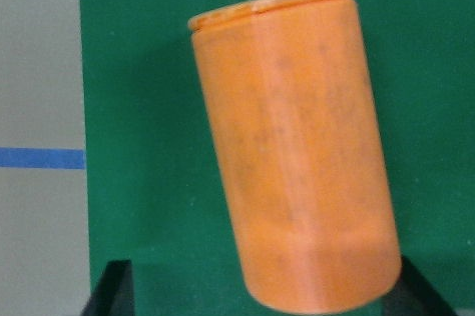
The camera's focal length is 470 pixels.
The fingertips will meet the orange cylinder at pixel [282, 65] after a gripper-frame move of 3 millimeters right, 72 millimeters up and 39 millimeters back.
